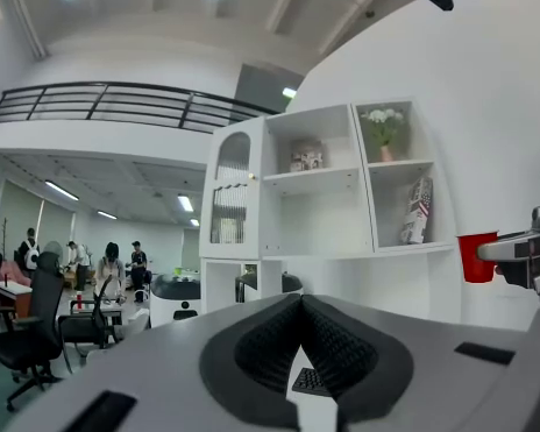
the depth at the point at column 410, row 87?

Approx. 0.589 m.

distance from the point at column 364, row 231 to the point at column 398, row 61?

Approx. 1.048 m.

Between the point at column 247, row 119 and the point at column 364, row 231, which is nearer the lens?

The point at column 364, row 231.

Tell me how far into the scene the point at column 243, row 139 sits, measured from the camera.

Approx. 0.791 m.

